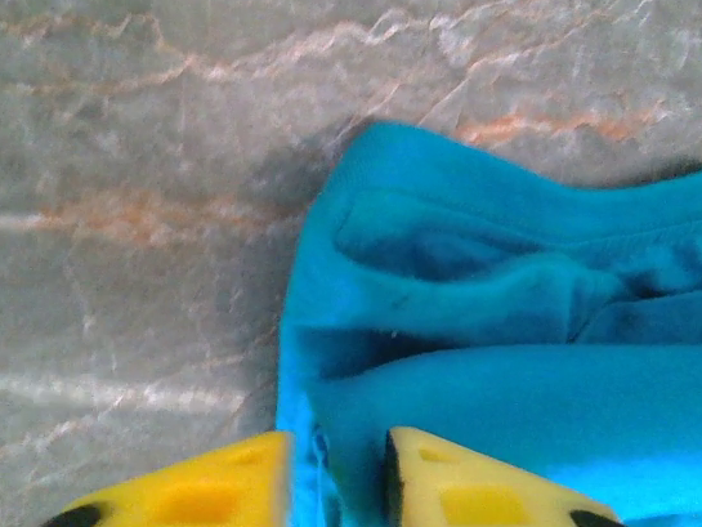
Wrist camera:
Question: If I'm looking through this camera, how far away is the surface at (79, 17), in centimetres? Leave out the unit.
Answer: 8.1

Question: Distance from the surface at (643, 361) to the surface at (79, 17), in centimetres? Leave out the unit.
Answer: 13.4

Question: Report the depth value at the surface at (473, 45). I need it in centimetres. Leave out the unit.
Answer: 11.7

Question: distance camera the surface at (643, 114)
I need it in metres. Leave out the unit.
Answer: 0.154

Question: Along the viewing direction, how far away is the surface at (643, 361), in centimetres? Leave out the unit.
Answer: 11.9

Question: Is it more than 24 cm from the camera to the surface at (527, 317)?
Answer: Nope.

